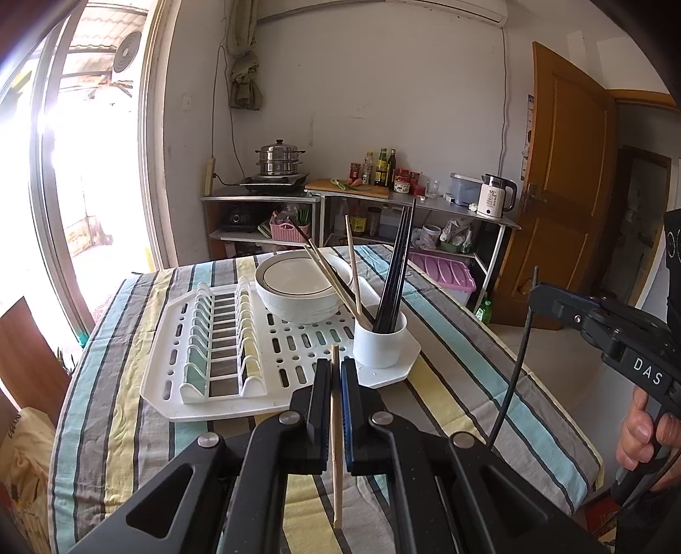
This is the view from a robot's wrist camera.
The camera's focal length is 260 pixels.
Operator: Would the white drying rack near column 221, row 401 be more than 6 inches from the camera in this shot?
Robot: yes
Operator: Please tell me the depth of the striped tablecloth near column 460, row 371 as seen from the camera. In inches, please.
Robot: 13.9 inches
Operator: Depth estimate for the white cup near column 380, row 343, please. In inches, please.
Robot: 12.5 inches
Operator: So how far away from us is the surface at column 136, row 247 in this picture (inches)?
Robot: 55.7 inches
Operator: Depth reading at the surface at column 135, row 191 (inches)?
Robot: 39.8 inches
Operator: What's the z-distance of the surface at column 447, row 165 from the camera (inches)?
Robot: 57.1 inches
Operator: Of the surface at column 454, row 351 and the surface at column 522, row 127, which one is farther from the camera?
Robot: the surface at column 522, row 127
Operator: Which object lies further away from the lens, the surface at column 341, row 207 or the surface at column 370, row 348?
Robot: the surface at column 341, row 207
